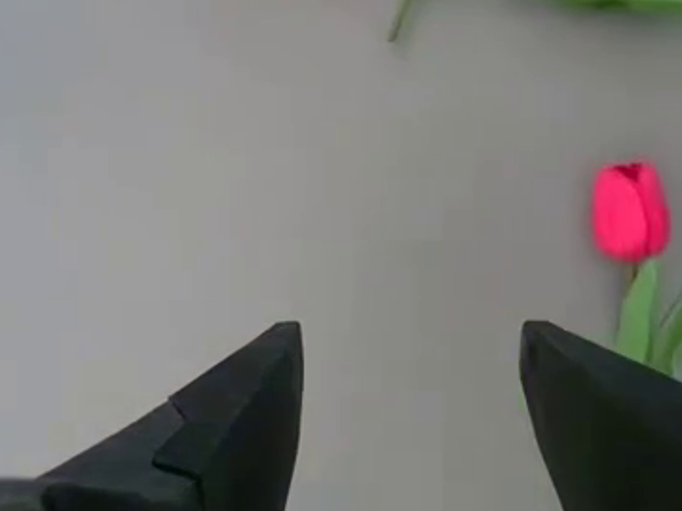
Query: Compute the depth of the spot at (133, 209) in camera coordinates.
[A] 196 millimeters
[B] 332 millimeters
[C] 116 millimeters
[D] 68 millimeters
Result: [B]
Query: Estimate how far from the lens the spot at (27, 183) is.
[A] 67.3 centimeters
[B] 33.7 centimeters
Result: [B]
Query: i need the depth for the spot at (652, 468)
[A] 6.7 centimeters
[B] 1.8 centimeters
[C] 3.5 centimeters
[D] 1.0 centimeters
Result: [A]
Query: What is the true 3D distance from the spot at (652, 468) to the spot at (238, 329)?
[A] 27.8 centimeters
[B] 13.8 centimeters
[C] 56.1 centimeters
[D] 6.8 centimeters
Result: [A]
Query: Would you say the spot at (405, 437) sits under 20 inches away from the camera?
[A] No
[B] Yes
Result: [B]
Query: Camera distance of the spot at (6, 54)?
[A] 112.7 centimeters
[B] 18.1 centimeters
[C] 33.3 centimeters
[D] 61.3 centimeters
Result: [C]
